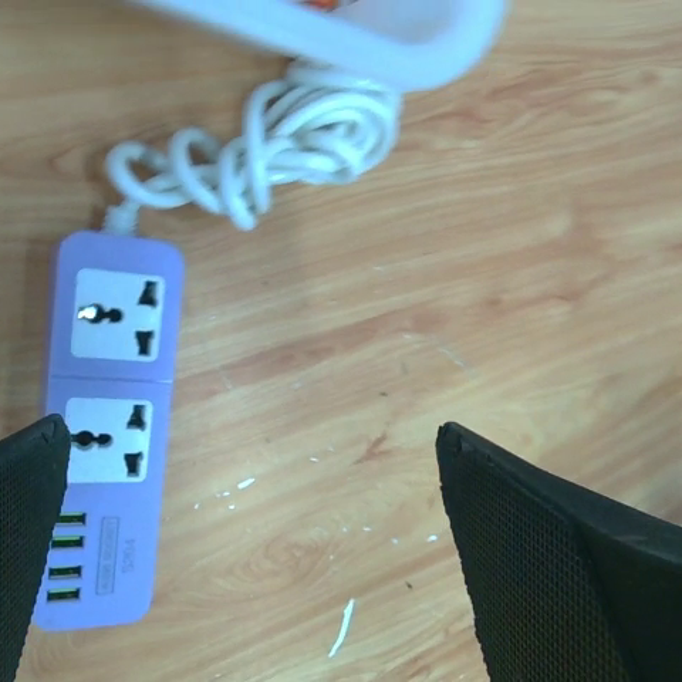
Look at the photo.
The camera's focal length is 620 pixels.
Q: Seen from the camera, would moving leftward make the gripper's sideways miss of the purple plastic power strip located at (101, 569) worse?
A: no
Q: Is it false that the purple plastic power strip located at (101, 569) sits left of the photo's centre?
A: no
